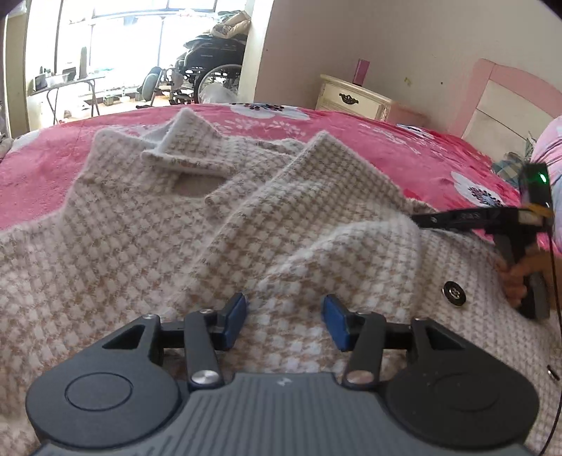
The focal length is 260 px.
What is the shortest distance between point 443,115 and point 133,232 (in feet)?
5.151

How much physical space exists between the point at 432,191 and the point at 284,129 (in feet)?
0.991

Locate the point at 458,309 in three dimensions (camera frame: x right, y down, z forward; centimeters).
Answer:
(15.0, 6.3, 18.0)

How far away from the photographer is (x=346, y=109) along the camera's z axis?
50.01 inches

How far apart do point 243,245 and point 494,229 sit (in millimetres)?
257

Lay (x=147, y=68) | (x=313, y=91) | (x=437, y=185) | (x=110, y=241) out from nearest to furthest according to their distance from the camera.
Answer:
1. (x=110, y=241)
2. (x=437, y=185)
3. (x=313, y=91)
4. (x=147, y=68)

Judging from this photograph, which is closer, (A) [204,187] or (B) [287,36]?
(A) [204,187]

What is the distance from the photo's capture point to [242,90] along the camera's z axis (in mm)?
1525

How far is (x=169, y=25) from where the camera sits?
1881mm

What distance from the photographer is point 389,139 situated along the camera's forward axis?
0.623 metres

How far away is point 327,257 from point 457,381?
0.127 meters

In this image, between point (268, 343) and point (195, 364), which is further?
point (268, 343)

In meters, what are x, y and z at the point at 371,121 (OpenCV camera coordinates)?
(0.277, -0.360, 0.730)

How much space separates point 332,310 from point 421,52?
5.649ft

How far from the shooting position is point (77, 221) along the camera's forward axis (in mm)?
164

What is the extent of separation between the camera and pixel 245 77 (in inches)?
57.57

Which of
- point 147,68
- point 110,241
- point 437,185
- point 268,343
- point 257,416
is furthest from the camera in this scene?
point 147,68

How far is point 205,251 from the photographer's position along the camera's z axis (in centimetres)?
17.0

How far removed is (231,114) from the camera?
19.48 inches

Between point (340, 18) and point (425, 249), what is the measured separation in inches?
67.38

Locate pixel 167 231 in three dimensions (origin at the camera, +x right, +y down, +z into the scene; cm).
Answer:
(-9.0, -0.3, 19.2)

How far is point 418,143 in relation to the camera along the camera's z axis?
0.692 meters

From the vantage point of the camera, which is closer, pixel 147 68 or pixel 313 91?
pixel 313 91
